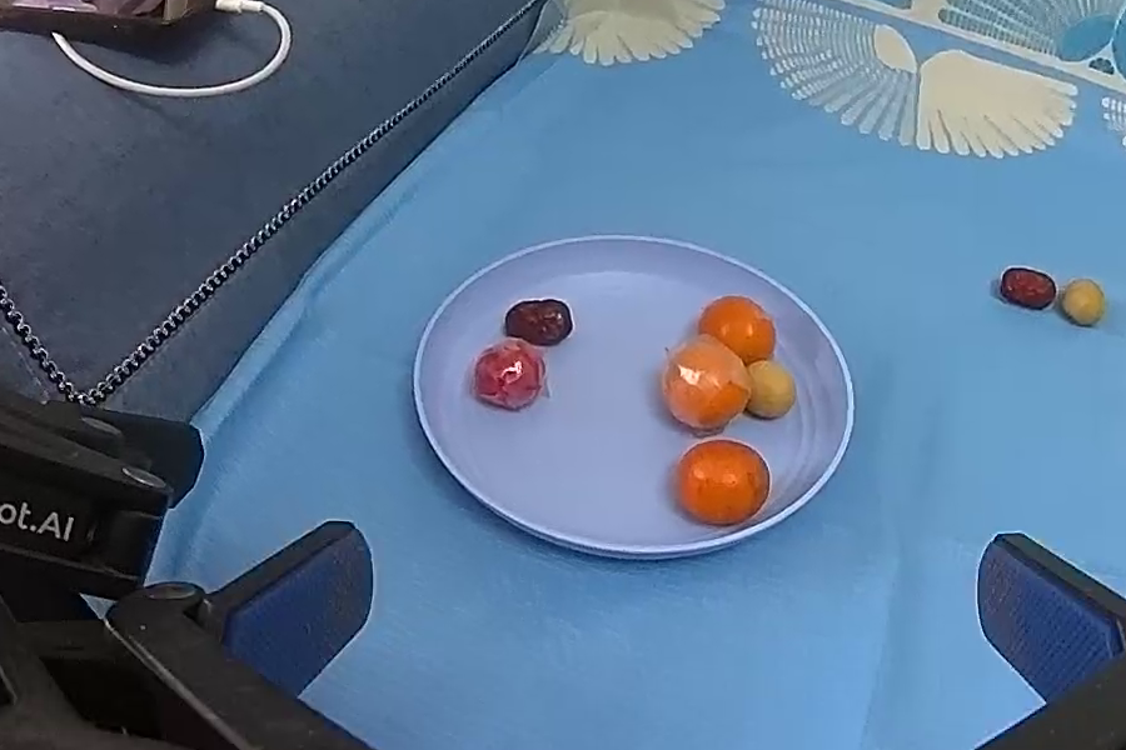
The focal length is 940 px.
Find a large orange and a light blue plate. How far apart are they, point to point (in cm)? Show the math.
Large orange: pixel (722, 480), depth ≈ 37.6 cm
Light blue plate: pixel (576, 469), depth ≈ 40.4 cm
Offset in the image plane ≈ 6.2 cm
Depth offset = 40.4 - 37.6 = 2.8 cm
Total distance = √(offset in the image plane² + depth offset²) = √(6.2² + 2.8²) = 6.8 cm
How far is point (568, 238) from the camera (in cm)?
53.1
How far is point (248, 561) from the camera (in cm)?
34.6
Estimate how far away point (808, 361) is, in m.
0.454
